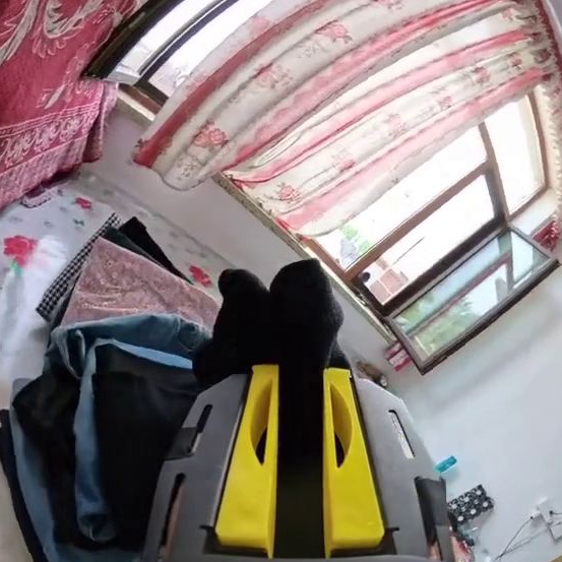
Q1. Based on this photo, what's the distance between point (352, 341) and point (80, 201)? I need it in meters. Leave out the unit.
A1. 1.714

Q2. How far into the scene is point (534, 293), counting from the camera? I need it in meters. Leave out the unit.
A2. 1.619

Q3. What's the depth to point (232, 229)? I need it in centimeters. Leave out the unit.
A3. 128.6

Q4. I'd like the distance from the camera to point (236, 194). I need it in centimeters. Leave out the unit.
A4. 118.3

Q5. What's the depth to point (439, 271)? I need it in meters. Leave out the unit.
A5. 1.961

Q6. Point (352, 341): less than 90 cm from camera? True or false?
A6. False

